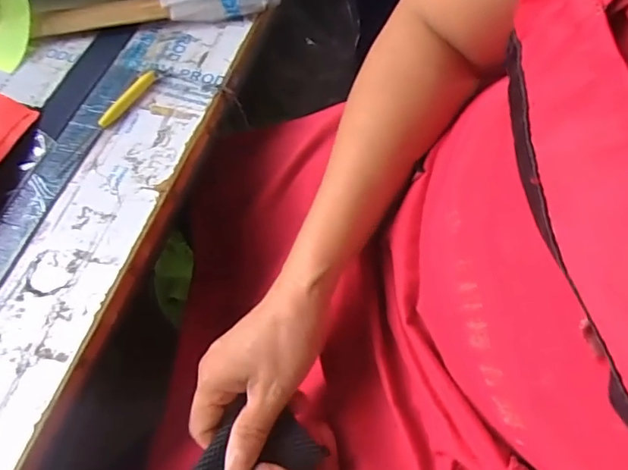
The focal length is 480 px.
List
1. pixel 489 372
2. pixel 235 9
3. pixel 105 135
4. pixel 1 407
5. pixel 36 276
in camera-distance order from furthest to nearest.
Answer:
pixel 235 9
pixel 105 135
pixel 36 276
pixel 1 407
pixel 489 372

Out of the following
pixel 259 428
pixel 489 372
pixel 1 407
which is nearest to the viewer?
pixel 489 372

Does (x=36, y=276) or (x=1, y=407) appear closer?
(x=1, y=407)

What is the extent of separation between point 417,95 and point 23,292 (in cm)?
33.5

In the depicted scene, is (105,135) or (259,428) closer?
(259,428)

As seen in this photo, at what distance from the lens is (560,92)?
186 millimetres

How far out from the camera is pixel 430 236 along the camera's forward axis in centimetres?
31.3

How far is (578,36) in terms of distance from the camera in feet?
0.58

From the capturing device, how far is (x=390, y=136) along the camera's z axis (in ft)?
1.09

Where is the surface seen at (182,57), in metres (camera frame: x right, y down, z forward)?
(-0.136, -0.184, 0.494)

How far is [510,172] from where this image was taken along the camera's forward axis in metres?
0.24

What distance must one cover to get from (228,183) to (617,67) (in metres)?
0.41

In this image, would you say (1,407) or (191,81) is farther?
(191,81)

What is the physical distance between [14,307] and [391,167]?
308mm

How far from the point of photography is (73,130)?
45.0cm

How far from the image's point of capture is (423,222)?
32.6cm

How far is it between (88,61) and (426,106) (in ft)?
1.17

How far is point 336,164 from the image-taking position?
1.118 ft

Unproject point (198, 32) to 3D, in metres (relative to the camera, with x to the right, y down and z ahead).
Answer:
(-0.123, -0.214, 0.506)

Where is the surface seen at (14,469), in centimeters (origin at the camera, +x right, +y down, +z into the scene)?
(-19.8, 15.5, 31.6)

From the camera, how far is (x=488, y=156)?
11.01 inches

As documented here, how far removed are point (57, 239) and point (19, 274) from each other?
39 millimetres

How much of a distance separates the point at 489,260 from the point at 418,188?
9.5cm
